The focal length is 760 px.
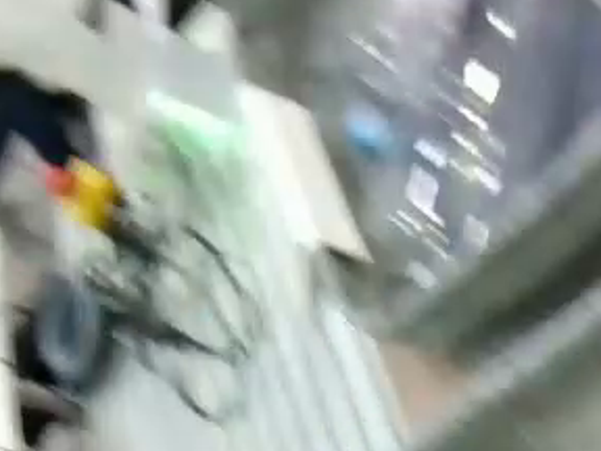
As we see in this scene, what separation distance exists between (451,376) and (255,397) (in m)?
0.342

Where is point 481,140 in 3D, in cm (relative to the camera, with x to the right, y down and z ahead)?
(10.9, -5.3, 45.4)

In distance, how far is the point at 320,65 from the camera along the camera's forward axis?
0.554 meters

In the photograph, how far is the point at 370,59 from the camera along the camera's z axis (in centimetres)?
53.7

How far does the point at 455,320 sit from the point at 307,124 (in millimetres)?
181

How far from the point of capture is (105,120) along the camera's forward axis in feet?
2.832

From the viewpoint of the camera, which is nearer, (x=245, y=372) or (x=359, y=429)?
(x=359, y=429)

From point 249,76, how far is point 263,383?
330 mm

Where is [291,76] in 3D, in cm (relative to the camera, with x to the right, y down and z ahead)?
(-0.5, -10.9, 55.1)

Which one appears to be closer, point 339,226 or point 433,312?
point 433,312

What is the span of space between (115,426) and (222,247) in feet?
0.864

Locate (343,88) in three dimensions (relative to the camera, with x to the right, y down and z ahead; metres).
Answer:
(0.031, -0.098, 0.542)

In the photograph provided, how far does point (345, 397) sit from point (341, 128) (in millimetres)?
249

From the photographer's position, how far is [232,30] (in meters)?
0.528

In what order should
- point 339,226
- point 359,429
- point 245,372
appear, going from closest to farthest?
1. point 339,226
2. point 359,429
3. point 245,372

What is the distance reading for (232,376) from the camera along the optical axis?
0.757 meters

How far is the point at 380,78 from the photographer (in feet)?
1.716

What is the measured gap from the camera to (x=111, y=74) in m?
0.808

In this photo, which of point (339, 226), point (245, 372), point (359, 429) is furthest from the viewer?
point (245, 372)

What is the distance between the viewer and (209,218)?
2.771 feet

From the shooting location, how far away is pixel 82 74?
0.792m

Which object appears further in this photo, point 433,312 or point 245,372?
point 245,372

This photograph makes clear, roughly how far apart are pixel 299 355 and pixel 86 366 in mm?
337
